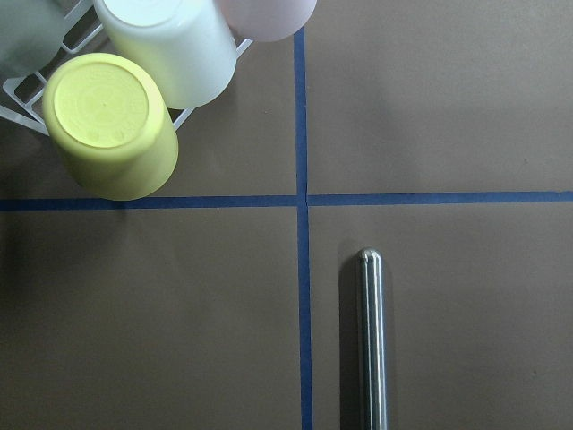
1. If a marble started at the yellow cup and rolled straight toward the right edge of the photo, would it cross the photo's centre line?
yes
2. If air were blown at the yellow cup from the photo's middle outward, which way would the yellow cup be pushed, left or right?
left
